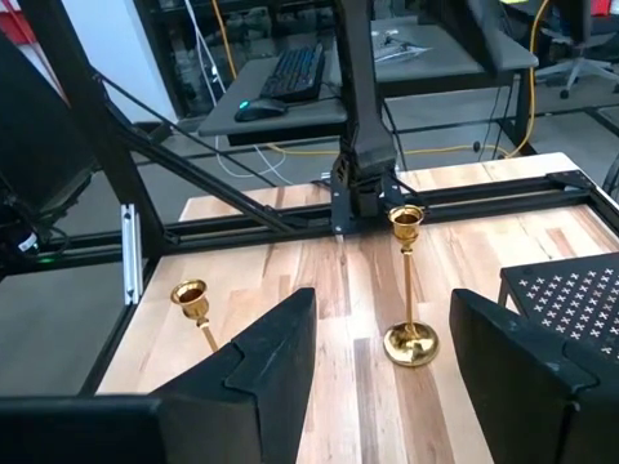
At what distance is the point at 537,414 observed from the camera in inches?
2.52

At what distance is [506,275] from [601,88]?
3603 millimetres

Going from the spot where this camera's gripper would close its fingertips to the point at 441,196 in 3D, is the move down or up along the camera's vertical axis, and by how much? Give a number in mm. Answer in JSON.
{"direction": "up", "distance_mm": 81}

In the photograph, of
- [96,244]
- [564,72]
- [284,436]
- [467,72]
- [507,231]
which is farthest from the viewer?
[564,72]

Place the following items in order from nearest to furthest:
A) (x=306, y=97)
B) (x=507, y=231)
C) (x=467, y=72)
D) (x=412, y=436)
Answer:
1. (x=412, y=436)
2. (x=507, y=231)
3. (x=467, y=72)
4. (x=306, y=97)

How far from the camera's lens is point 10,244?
739 millimetres

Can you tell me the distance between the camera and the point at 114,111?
1.951 feet

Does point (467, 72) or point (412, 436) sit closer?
point (412, 436)

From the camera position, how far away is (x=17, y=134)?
8.410 ft

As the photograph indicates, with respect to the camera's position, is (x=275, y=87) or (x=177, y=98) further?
(x=177, y=98)

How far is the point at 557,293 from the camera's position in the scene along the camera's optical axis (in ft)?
1.131

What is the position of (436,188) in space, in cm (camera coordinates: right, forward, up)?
(23.1, 73.7, 7.8)

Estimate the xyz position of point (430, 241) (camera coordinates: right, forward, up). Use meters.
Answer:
(0.191, 0.642, -0.015)

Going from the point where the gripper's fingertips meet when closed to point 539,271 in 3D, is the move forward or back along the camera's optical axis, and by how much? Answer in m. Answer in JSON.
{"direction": "forward", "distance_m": 0.261}

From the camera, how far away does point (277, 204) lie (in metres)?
0.803

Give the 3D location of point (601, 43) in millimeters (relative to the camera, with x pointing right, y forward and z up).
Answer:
(2436, 3218, 1581)

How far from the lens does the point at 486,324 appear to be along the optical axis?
8.0 cm

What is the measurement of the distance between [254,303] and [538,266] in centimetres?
37.9

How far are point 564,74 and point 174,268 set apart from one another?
3.628 metres

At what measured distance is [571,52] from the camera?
10.730 ft

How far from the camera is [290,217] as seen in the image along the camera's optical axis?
28.29 inches

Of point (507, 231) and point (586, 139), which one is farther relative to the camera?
point (586, 139)

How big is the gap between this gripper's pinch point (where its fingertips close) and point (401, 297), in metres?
0.470

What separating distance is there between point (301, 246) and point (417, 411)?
0.336 m

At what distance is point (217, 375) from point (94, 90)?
1.989ft

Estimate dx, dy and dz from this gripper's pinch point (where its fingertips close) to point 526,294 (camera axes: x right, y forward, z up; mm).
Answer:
(172, 244, -37)

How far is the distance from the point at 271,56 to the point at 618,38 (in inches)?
136.72
